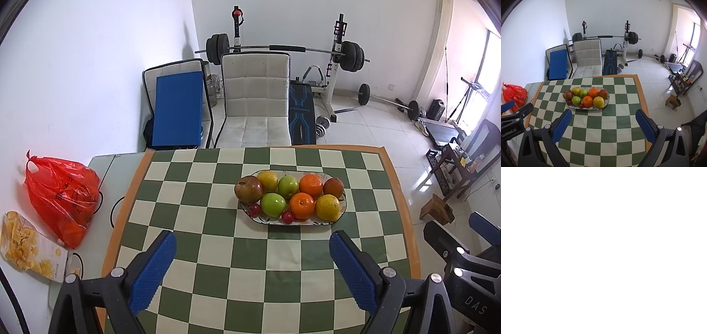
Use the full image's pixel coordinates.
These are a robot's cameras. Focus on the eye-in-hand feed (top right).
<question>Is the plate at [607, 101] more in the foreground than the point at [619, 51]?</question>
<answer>yes</answer>
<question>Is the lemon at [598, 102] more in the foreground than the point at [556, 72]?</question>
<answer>yes</answer>
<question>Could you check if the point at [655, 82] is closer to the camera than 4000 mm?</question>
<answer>yes</answer>
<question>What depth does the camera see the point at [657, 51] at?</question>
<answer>Close to 206.0 cm.</answer>
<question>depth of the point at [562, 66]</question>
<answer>100.0 cm, roughly.</answer>
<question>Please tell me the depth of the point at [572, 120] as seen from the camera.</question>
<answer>About 40.9 cm.</answer>
